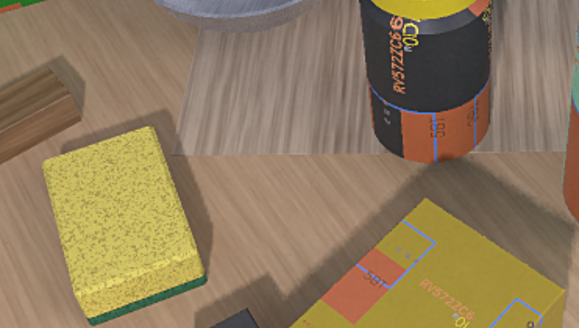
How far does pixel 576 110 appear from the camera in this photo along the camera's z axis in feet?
1.476

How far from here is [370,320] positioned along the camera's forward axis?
0.409 metres

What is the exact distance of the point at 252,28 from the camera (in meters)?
0.581

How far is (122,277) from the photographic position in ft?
1.588

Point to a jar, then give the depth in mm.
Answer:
(426,38), 461 mm

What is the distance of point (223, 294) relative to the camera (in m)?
0.503

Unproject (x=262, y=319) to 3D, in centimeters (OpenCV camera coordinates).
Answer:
(-1.2, 7.0, 49.1)

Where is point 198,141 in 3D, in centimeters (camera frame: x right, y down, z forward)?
(-4.7, -1.2, 56.5)

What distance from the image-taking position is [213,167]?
0.553 metres

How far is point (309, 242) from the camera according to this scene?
1.688ft

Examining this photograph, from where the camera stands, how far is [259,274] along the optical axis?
0.507m
